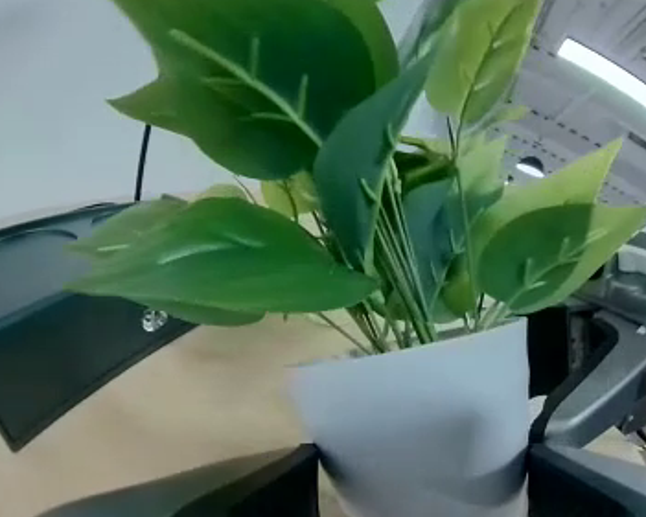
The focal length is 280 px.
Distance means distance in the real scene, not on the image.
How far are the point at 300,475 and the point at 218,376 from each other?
0.152 meters

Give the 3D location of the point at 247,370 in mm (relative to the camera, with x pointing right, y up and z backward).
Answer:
(-60, -81, -205)

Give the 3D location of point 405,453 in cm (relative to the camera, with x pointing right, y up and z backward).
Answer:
(1.9, -5.2, -6.0)

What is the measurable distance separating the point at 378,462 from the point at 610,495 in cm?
6.0

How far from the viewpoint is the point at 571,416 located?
0.220 ft

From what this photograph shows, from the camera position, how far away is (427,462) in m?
0.058

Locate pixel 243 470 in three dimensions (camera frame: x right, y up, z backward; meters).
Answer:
(-0.022, -0.048, -0.056)

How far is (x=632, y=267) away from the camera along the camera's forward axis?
0.101 meters

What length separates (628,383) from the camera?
63 mm

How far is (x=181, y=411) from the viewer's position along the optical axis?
158mm

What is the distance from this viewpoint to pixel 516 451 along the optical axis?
0.210 ft

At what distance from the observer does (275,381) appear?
20.0cm

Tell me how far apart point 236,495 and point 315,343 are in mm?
220

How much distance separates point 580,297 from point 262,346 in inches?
9.82

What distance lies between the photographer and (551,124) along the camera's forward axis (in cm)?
333.2

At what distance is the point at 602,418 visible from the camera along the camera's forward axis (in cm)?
6.5
